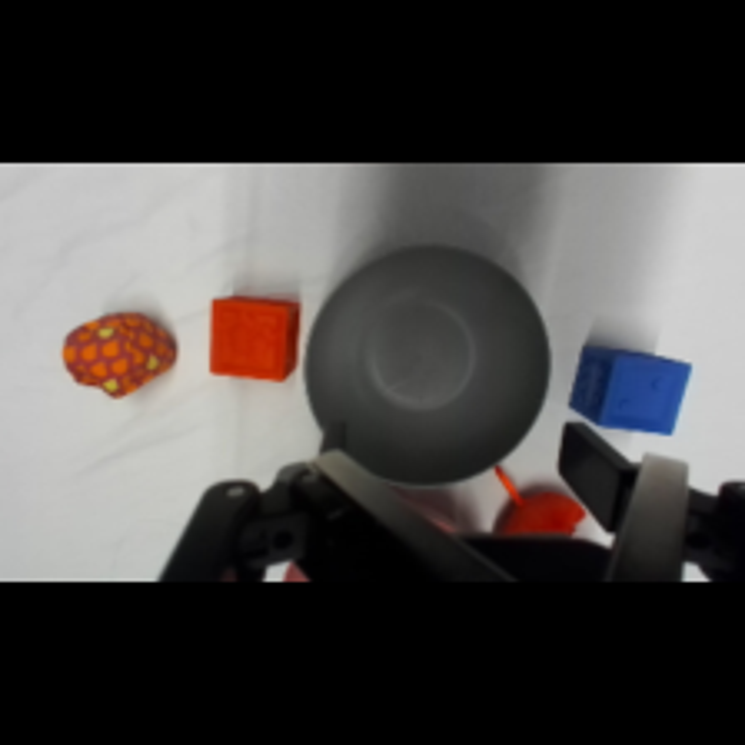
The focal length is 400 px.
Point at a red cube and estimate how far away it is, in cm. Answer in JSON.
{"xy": [254, 337], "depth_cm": 28.9}
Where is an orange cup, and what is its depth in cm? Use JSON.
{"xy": [540, 507], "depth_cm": 33.4}
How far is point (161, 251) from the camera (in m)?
0.326
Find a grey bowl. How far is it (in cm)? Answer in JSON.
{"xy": [427, 364], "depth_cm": 33.8}
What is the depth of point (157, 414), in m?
0.352
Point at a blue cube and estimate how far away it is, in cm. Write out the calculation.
Pixel: (630, 390)
Edges: (622, 427), (637, 352)
Apparent span = √((637 - 622)² + (427 - 352)²) = 76 px
Real span ≈ 5.6 cm
Depth = focal length × real span / apparent span = 400 × 5.6 / 76 = 29.5 cm
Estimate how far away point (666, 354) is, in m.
0.336
